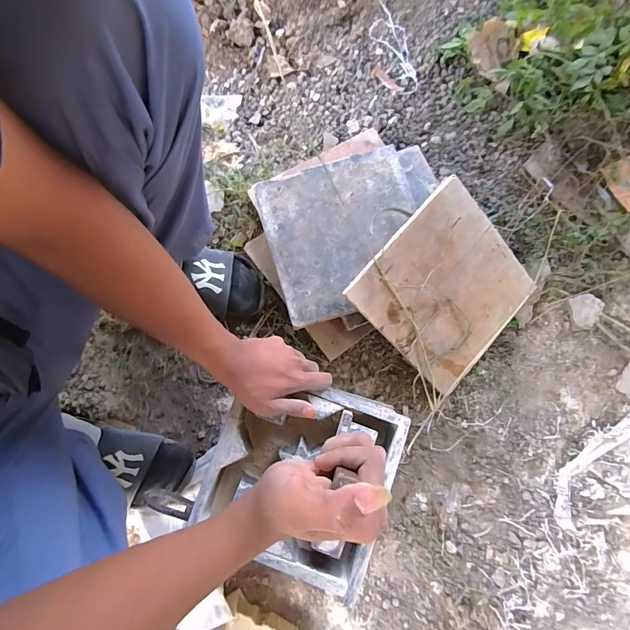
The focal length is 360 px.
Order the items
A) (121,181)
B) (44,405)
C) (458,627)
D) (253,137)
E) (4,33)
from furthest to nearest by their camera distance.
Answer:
(253,137) > (458,627) > (44,405) > (121,181) > (4,33)

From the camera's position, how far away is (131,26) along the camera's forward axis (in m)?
0.21

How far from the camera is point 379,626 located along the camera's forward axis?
0.55 meters

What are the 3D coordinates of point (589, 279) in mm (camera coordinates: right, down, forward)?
(468, -60, 620)

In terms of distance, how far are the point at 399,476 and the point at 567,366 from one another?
0.34 m

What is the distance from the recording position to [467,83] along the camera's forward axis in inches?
26.33

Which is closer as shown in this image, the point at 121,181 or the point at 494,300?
the point at 121,181

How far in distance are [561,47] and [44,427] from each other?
3.215 ft

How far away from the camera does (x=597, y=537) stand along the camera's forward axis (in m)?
0.55

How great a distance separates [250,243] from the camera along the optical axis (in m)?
0.63

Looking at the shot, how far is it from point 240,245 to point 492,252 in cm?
41.7

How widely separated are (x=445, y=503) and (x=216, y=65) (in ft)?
3.01

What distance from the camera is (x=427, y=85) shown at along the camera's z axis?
2.223ft

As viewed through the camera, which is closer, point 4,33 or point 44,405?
point 4,33

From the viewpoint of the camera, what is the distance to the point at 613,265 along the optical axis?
2.058ft

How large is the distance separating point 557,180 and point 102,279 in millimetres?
722

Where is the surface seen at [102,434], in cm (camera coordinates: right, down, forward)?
(-32.4, 18.2, 55.6)

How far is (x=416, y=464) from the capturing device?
1.945 ft

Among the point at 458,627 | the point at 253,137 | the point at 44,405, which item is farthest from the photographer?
the point at 253,137

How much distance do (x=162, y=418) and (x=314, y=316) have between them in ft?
1.05

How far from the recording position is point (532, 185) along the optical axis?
2.106ft

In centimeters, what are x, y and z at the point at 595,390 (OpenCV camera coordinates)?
(46.2, 12.5, 59.9)
